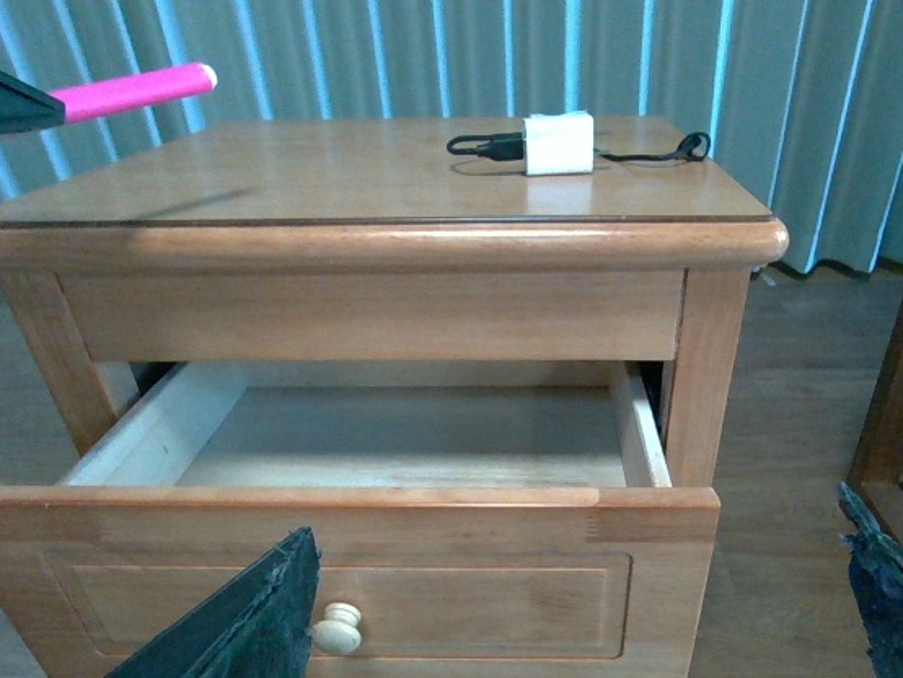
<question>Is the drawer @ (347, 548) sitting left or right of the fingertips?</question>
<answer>Left</answer>
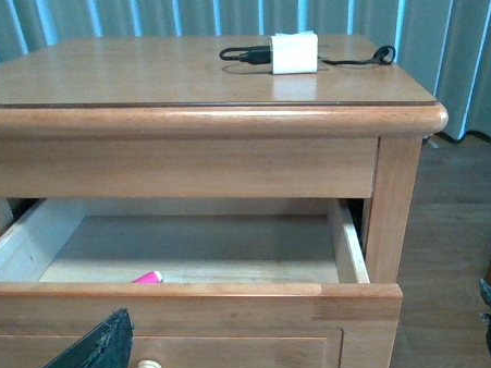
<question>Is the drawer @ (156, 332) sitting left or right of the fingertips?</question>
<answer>Left</answer>
